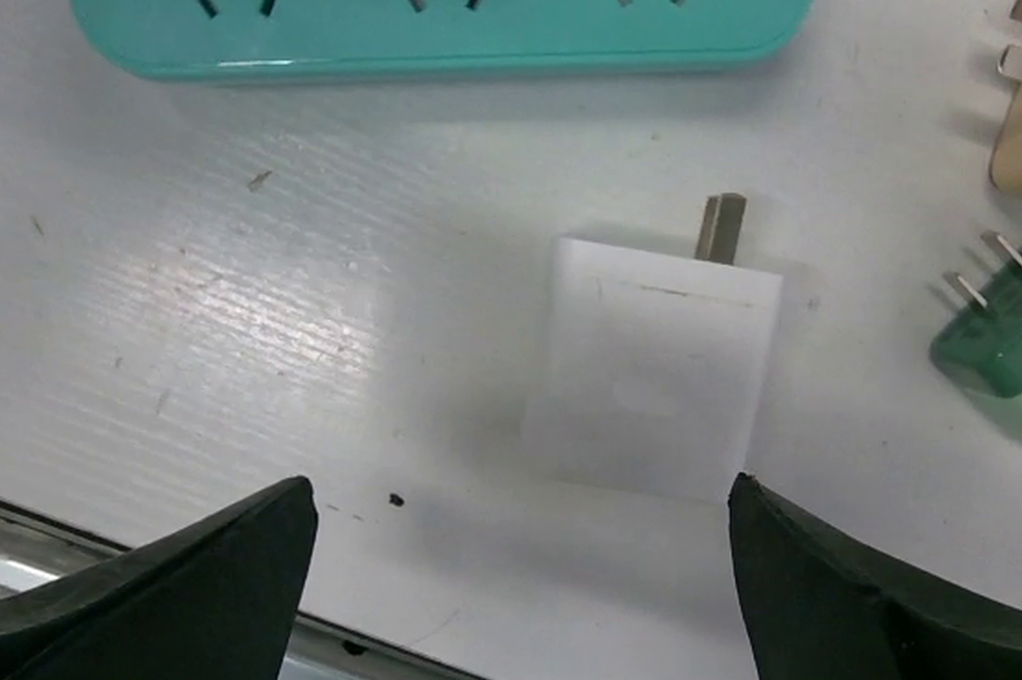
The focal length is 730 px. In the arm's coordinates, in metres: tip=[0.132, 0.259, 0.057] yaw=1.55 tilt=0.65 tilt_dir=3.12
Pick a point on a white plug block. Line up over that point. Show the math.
White plug block: at (646, 401)
Spot straight below the gripper: (523, 462)
Gap right in the image ≈ 0.029 m
Gap up in the image ≈ 0.016 m
Image right, in the arm's axes = (cos(yaw), sin(yaw)) = (cos(1.55), sin(1.55)) = (0.021, 1.000)
Image up, in the arm's axes = (-sin(yaw), cos(yaw)) = (-1.000, 0.021)
Move = gap right × image right + gap up × image up = 0.029 × (0.021, 1.000) + 0.016 × (-1.000, 0.021) = (-0.015, 0.029) m
Goal = tip + move = (0.132, 0.259) + (-0.015, 0.029) = (0.117, 0.288) m
Distance to move = √((-0.015)² + 0.029²) = 0.033 m
Lined up to begin with (within 0.02 m)? 0.033 ≥ 0.02, so no
